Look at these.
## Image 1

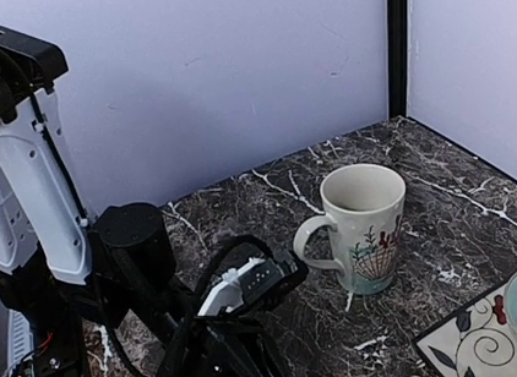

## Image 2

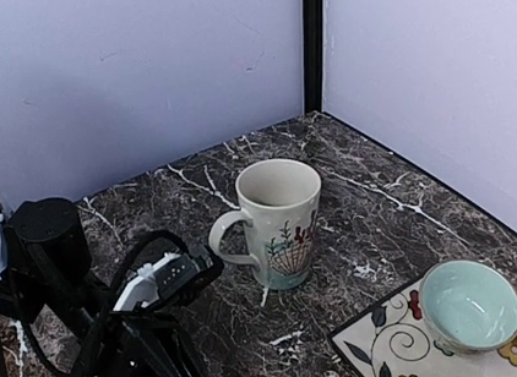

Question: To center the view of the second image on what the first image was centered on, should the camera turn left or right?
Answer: left

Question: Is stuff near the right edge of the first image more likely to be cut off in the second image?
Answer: no

